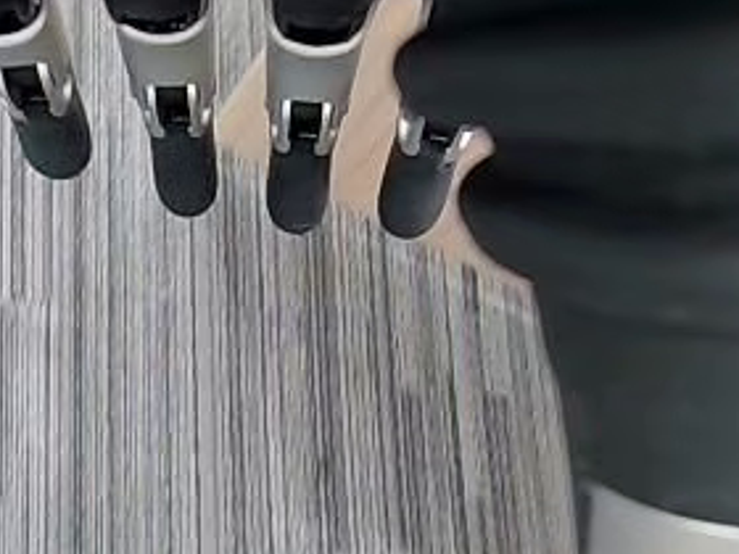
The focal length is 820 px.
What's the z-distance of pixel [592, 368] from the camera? 6.4 centimeters
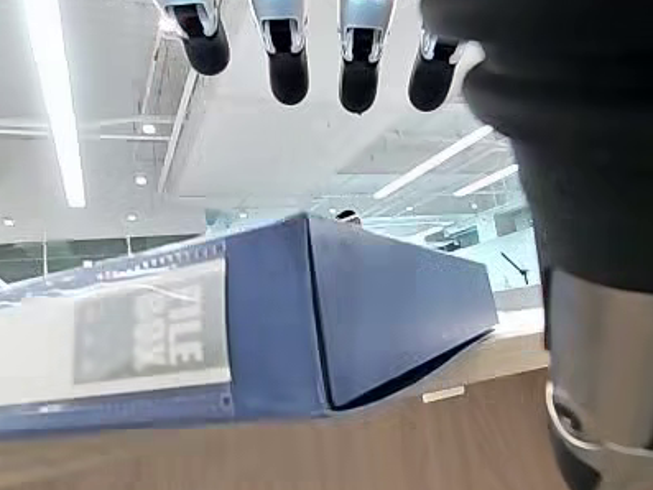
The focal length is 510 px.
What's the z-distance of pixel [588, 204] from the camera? 6.2 centimeters
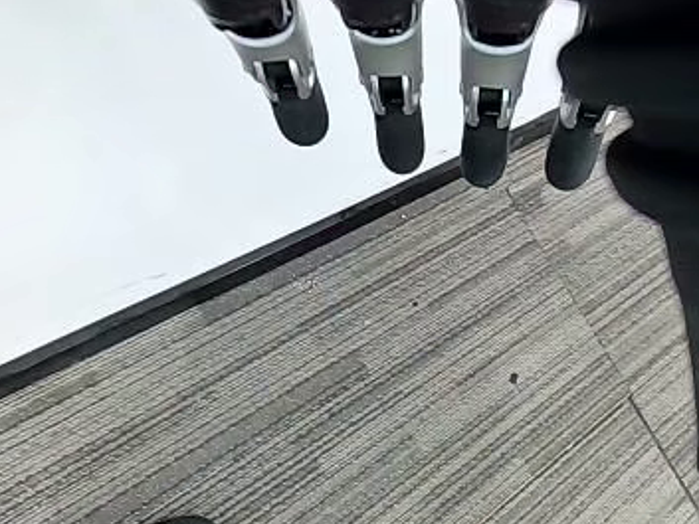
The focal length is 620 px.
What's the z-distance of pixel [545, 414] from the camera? 67.7 centimeters
